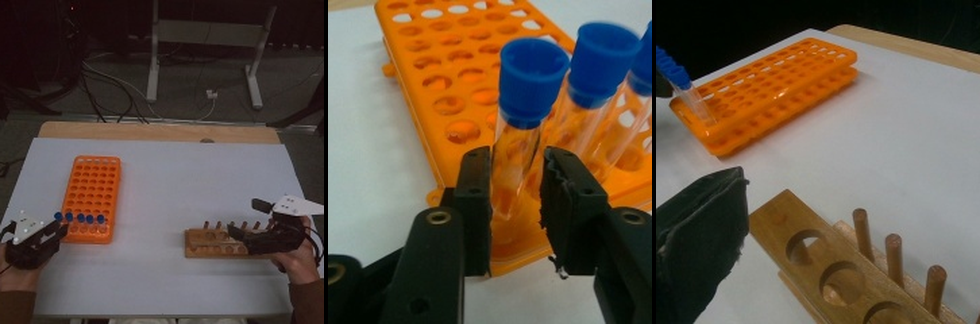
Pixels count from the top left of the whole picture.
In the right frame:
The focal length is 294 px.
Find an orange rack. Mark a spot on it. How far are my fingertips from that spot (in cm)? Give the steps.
Where the fingertips would meet: pixel (882, 178), depth: about 11.2 cm
Orange rack: pixel (776, 86), depth: about 38.3 cm
Ahead = object depth - fingertip depth = 38.3 - 11.2 = 27.1 cm
Right of the fingertips: about -11.7 cm
Down from the fingertips: about -10.4 cm
Distance = sqrt(ahead^2 + right^2 + down^2) = sqrt(27.1^2 + (-11.7)^2 + (-10.4)^2) = 31.3 cm
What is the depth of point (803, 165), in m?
0.335
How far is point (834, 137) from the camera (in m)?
0.365
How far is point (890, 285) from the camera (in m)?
0.139
